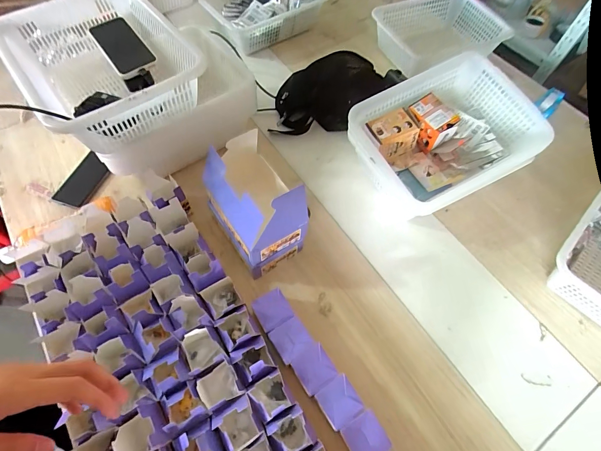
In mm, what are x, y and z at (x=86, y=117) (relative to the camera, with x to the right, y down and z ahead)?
(-315, -159, 494)

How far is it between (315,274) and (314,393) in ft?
0.73

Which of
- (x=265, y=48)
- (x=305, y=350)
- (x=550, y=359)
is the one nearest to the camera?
(x=305, y=350)

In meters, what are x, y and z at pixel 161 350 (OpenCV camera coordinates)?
(-0.223, 0.201, 0.539)

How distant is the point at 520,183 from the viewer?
0.86 m

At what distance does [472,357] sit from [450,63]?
615 millimetres

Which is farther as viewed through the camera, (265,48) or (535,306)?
(265,48)

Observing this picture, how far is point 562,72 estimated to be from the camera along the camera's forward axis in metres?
1.40

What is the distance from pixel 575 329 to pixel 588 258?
172mm

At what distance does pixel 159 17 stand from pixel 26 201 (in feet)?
1.65

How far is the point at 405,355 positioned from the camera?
61.3cm

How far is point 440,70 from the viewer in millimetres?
742

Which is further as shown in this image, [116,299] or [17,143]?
[17,143]

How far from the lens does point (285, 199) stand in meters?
0.54

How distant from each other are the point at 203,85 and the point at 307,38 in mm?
535

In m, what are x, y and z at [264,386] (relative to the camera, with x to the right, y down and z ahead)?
(-0.060, 0.271, 0.565)

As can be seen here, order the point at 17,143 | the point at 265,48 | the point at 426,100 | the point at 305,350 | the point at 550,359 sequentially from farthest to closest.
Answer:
the point at 265,48
the point at 17,143
the point at 426,100
the point at 550,359
the point at 305,350

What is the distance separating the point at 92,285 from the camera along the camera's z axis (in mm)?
597

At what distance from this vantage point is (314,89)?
92.5 cm

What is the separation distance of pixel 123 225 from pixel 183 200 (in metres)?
0.12

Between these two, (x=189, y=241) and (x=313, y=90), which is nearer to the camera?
(x=189, y=241)

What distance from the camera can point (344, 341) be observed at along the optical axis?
63.1cm

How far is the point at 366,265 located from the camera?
68.3 cm
